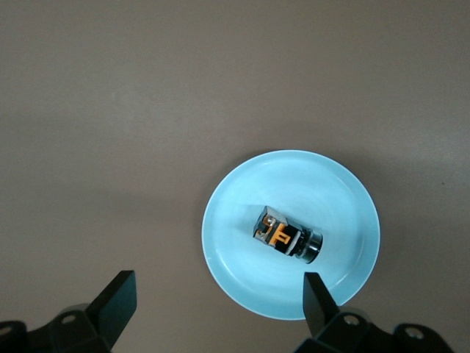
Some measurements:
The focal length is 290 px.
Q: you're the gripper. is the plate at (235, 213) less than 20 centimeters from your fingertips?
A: yep
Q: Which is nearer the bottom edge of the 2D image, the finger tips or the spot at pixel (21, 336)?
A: the spot at pixel (21, 336)
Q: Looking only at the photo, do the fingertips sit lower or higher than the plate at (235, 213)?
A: lower
